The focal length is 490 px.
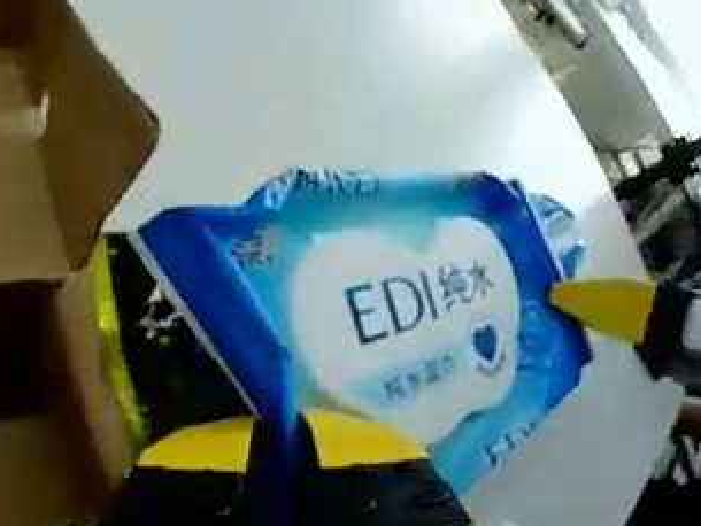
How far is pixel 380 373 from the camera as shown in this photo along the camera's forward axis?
13.6cm

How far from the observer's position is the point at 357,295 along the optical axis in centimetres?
14.0

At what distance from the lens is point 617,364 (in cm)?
43.0

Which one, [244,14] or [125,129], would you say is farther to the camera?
[244,14]

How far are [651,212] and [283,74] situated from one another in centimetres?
194.8

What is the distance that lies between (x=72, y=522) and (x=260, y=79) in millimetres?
255

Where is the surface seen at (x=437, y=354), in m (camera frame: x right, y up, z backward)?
(0.028, -0.030, -0.152)

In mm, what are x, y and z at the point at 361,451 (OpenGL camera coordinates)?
(3, -38, -93)

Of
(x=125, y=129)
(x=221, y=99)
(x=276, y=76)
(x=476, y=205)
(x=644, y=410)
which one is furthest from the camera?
(x=644, y=410)

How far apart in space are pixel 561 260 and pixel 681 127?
7.321 feet

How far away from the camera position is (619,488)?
36.6cm

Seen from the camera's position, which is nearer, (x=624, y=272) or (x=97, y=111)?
(x=97, y=111)

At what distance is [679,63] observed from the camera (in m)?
3.435

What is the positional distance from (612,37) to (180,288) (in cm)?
223.7

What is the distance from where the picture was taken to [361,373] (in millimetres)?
132

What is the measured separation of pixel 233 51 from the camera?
27.1 cm

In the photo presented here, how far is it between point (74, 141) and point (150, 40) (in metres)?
0.169

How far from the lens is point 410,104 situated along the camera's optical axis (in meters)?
0.365

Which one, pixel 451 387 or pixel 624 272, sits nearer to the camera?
pixel 451 387

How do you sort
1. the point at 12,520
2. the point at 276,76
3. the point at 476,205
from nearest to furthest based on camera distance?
the point at 12,520, the point at 476,205, the point at 276,76

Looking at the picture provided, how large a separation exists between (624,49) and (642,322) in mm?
2094

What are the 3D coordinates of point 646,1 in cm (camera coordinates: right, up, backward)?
(292.4, 230.0, -348.1)

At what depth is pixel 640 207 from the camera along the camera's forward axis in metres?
1.958
